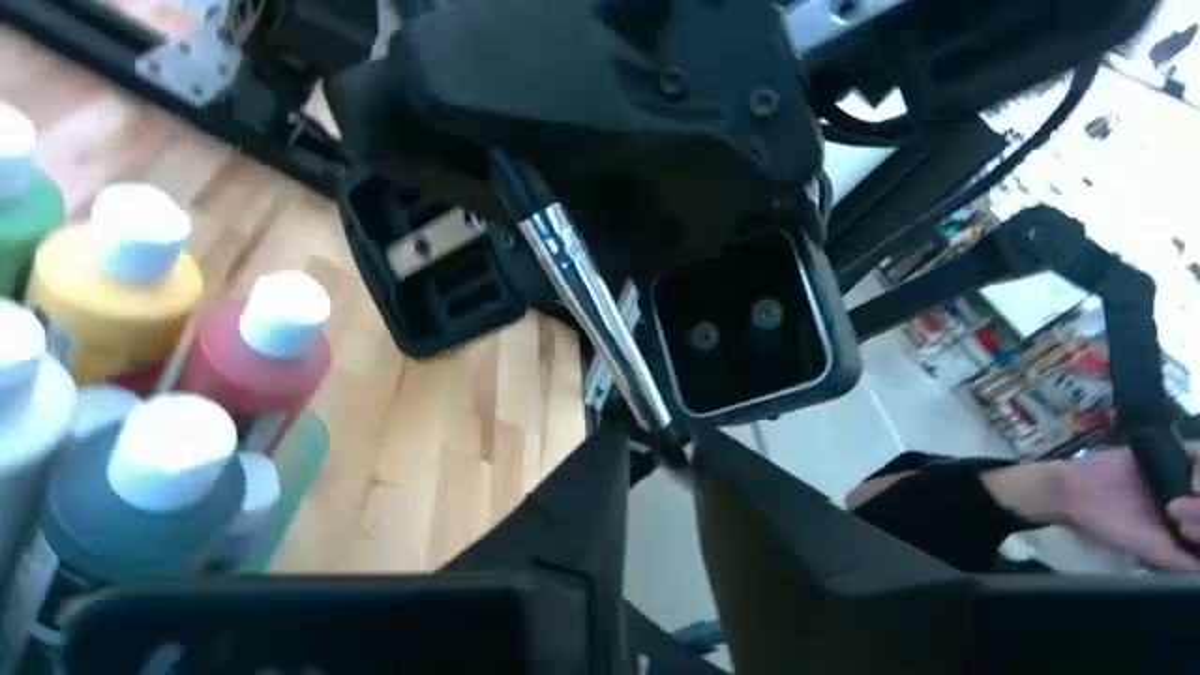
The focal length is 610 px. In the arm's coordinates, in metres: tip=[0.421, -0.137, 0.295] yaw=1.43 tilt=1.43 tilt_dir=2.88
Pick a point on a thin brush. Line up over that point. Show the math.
Thin brush: pixel (587, 308)
Spot straight below the gripper: below the picture
Offset right in the picture ~ -0.025 m
Offset up in the picture ~ 0.010 m
Picture right, in the arm's axes = (cos(yaw), sin(yaw)) = (cos(1.43), sin(1.43)) = (0.140, 0.990)
Picture up, in the arm's axes = (-sin(yaw), cos(yaw)) = (-0.990, 0.140)
Move = offset right * picture right + offset up * picture up = -0.025 * (0.140, 0.990) + 0.010 * (-0.990, 0.140) = (-0.013, -0.023) m
Goal = tip + move = (0.421, -0.137) + (-0.013, -0.023) = (0.408, -0.160) m
Length of the move = sqrt((-0.013)**2 + (-0.023)**2) = 0.026 m
Lined up before the move (within 0.02 m)? 0.026 >= 0.02, so no
